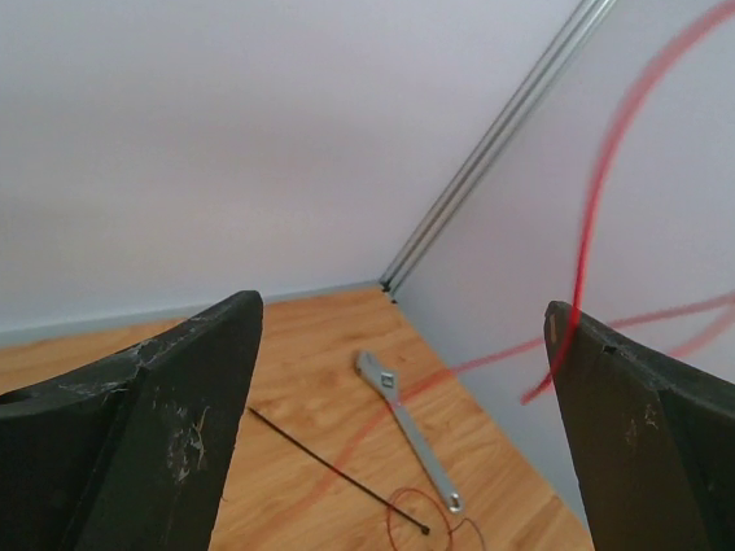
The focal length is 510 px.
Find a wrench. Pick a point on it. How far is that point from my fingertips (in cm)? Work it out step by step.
Where the fingertips would meet: pixel (400, 307), depth: about 14.9 cm
Wrench: pixel (383, 379), depth: about 72.1 cm
Ahead = object depth - fingertip depth = 72.1 - 14.9 = 57.2 cm
Right of the fingertips: about -2.8 cm
Down from the fingertips: about 17.3 cm
Straight-line distance = sqrt(ahead^2 + right^2 + down^2) = sqrt(57.2^2 + (-2.8)^2 + 17.3^2) = 59.8 cm
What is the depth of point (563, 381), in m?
0.132
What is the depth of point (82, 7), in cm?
34.9
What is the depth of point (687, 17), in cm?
70.5
